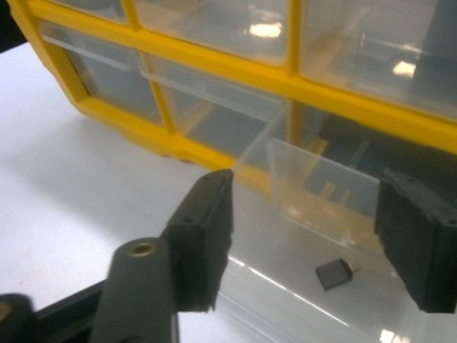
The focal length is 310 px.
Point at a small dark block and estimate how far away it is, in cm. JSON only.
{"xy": [334, 273], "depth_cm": 19.0}
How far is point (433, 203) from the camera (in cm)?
8.4
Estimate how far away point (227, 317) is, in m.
0.202
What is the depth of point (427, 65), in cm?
13.3
